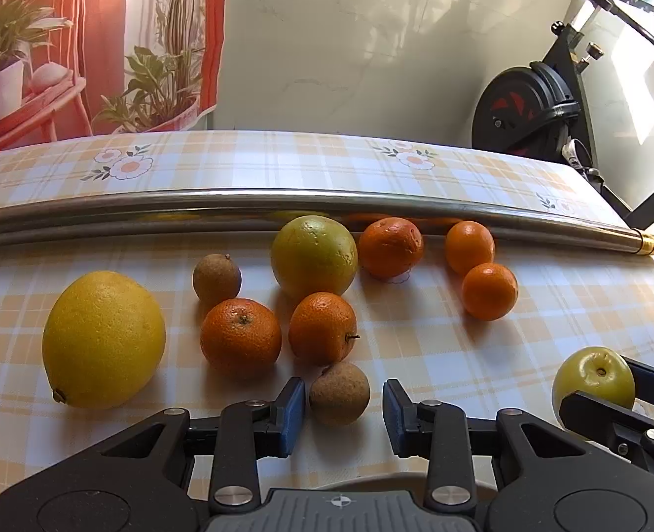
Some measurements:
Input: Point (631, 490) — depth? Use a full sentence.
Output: The camera sees point (631, 490) at a depth of 0.043 meters.
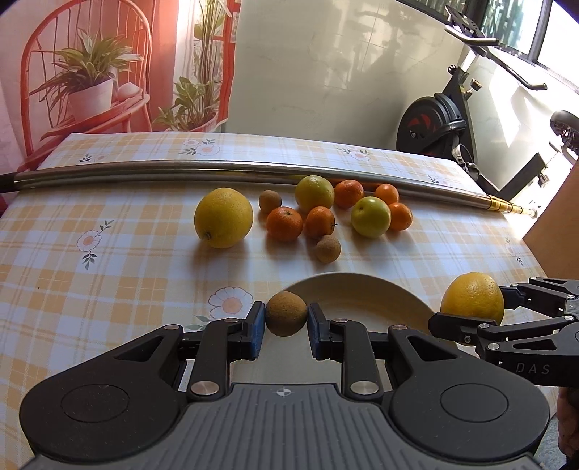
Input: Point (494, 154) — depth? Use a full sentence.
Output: The camera sees point (494, 154) at a depth of 0.975 meters.
